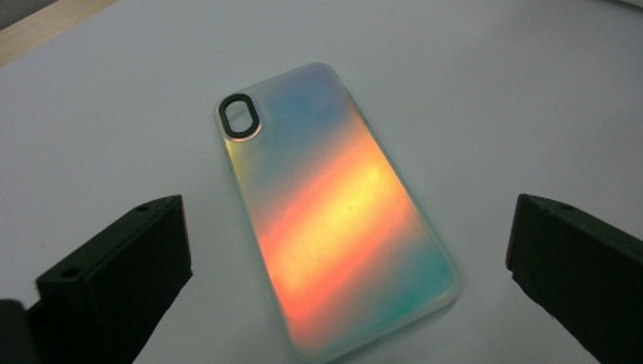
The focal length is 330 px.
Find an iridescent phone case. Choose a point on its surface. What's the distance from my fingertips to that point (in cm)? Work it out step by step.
Where the fingertips would meet: at (349, 204), depth ≈ 11.4 cm
Iridescent phone case: at (360, 267), depth ≈ 14.6 cm
Ahead = object depth − fingertip depth = 14.6 − 11.4 = 3.2 cm
Right of the fingertips ≈ 0.8 cm
Down from the fingertips ≈ 3.1 cm
Total distance = √(ahead² + right² + down²) = √(3.2² + 0.8² + 3.1²) = 4.5 cm
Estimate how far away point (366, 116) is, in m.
0.19
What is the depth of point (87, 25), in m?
0.26
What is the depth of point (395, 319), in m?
0.14
